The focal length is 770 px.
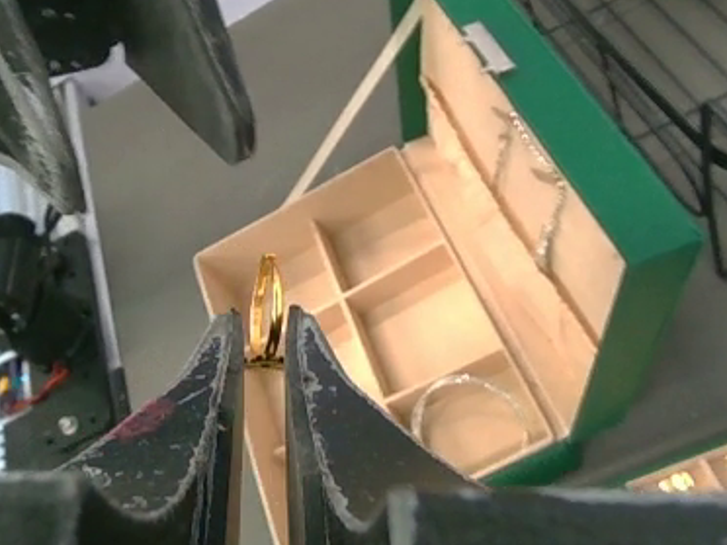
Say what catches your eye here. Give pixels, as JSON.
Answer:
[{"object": "gold ring", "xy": [266, 309]}]

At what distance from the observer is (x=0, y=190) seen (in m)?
0.743

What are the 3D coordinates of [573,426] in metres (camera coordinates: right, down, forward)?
(0.105, 0.077, 0.403)

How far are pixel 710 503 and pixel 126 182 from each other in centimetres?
70.3

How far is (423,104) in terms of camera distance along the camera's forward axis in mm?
501

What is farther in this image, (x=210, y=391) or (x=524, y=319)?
(x=524, y=319)

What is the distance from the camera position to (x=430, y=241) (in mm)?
549

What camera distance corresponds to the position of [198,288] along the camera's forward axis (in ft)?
2.000

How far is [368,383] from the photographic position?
0.516 meters

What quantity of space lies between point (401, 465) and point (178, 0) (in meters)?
0.125

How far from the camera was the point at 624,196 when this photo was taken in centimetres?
28.3

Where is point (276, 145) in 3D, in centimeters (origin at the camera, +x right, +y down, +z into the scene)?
(-7.5, -10.9, 64.8)

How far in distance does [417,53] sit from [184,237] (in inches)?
10.76

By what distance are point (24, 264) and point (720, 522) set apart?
0.556 meters

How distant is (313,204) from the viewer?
539mm

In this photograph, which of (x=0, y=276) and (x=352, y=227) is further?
(x=352, y=227)

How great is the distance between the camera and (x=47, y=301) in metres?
0.568

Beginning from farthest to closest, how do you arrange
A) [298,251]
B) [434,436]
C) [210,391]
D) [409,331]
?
[298,251] > [409,331] > [434,436] > [210,391]
